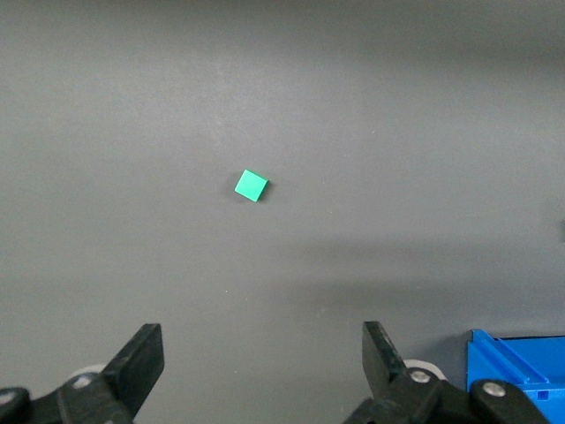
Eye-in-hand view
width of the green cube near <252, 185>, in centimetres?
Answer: Looks like 4 cm.
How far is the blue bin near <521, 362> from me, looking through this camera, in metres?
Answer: About 0.47 m from the camera.
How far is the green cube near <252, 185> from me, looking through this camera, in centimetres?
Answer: The camera is 50 cm from the green cube near <252, 185>.
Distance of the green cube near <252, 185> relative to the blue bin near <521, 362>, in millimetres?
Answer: Around 452 mm, point to point.
